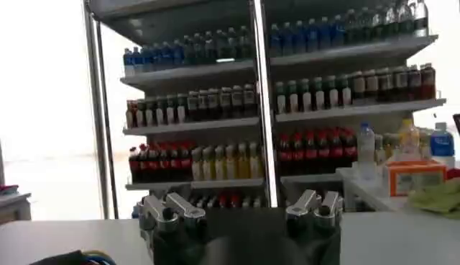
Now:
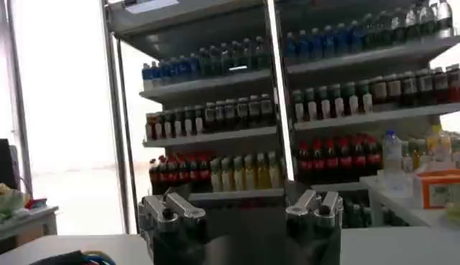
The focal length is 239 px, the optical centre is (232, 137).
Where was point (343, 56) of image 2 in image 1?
[326, 50]
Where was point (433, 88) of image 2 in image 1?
[407, 85]
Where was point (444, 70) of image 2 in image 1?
[418, 68]
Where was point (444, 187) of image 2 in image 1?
[409, 176]
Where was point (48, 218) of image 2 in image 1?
[20, 206]
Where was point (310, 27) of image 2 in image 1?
[295, 20]
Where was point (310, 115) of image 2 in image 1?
[292, 107]
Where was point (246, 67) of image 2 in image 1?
[230, 57]
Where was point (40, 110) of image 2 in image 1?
[13, 94]
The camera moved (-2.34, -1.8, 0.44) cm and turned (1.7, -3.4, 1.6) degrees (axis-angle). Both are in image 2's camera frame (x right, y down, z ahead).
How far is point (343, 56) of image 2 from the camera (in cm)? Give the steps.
Same point in image 1: (326, 50)
Lens distortion: small
Corrected for the turn = (326, 50) rotated by (-1.7, 3.4, -1.6) degrees = (339, 53)
Disparity in x = 339 - 343 = -4 px, too small to triangulate
Depth by eye ≈ 134.1 cm
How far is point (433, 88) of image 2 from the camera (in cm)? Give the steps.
Same point in image 1: (407, 85)
Lens distortion: small
Corrected for the turn = (407, 85) rotated by (-1.7, 3.4, -1.6) degrees = (427, 85)
Disparity in x = 427 - 433 = -6 px, too small to triangulate
Depth by eye ≈ 122.4 cm
